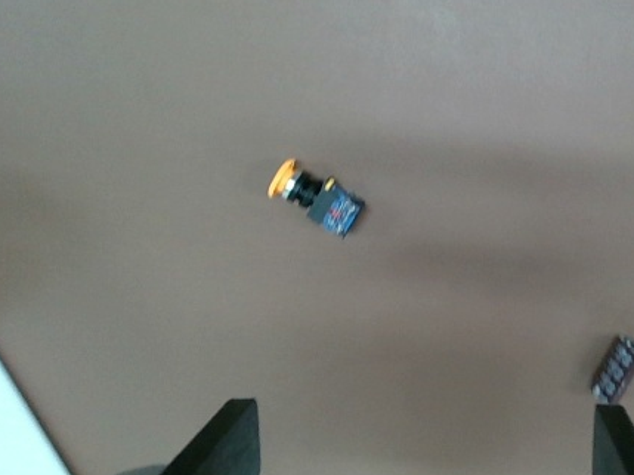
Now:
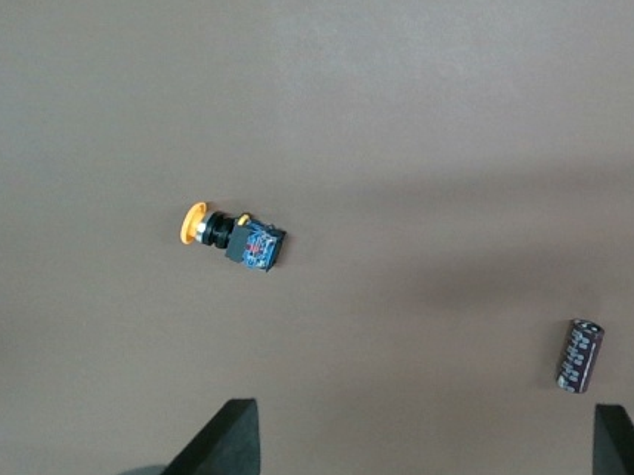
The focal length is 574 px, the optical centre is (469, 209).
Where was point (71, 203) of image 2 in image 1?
[166, 136]
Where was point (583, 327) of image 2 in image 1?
[627, 344]
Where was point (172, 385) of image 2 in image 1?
[227, 325]
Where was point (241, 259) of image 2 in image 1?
[321, 222]
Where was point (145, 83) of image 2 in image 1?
[260, 35]
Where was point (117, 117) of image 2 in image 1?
[226, 63]
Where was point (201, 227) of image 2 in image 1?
[290, 184]
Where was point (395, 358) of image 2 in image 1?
[443, 340]
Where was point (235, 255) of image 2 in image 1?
[317, 217]
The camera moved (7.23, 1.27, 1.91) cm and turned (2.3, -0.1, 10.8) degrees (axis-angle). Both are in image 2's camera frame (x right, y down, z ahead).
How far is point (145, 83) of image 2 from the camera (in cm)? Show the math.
In image 1: (260, 35)
Lens distortion: small
With the camera's turn undone = (260, 35) rotated by (-2.3, 0.1, -10.8) degrees = (237, 101)
Disparity in x = 237 - 145 = 92 px
Pixels from centre = 237 - 469 = -232 px
Depth = (focal length * move right - pixels from centre * move ahead) / disparity = (574 * 7.23 - (-232) * 1.91) / 92 = (4150.02 - (-443.12)) / 92 = 4593.14 / 92 = 49.9 cm
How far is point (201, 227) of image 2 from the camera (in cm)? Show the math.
In image 1: (290, 184)
Lens distortion: small
With the camera's turn undone = (290, 184) rotated by (-2.3, 0.1, -10.8) degrees = (292, 241)
Disparity in x = 292 - 201 = 91 px
Pixels from centre = 292 - 469 = -177 px
Depth = (focal length * move right - pixels from centre * move ahead) / disparity = (574 * 7.23 - (-177) * 1.91) / 91 = (4150.02 - (-338.07)) / 91 = 4488.09 / 91 = 49.3 cm
